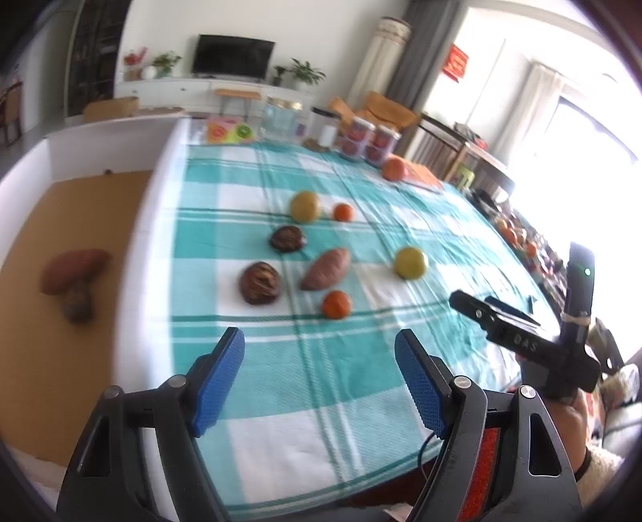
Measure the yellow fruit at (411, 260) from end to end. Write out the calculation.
Physical size ≈ 4.6 cm
Edge pixels: (411, 247), (411, 279)
Size in the image = 279 − 247 = 32 px
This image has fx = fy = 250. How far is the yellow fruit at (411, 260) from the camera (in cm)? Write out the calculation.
Distance = focal length × physical size ÷ size in the image = 250 × 4.6 ÷ 32 = 35.9 cm
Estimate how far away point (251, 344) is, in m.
0.217
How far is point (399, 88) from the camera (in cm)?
214.6
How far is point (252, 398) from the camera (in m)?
0.182
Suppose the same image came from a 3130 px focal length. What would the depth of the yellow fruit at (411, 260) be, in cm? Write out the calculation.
Distance = focal length × physical size ÷ size in the image = 3130 × 4.6 ÷ 32 = 449.9 cm
